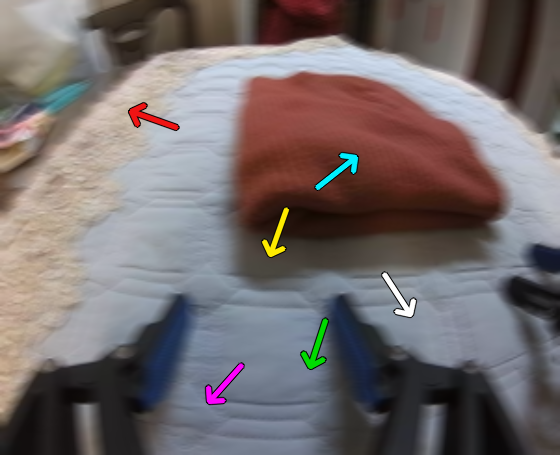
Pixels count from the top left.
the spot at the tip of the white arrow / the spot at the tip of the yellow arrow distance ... 7.9 centimetres
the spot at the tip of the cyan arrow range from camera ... 13.0 centimetres
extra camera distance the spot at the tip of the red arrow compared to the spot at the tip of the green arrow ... 16.5 centimetres
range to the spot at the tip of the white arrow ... 12.0 centimetres
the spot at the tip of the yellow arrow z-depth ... 14.2 centimetres
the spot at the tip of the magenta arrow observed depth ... 9.1 centimetres
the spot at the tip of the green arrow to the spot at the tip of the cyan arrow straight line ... 10.0 centimetres
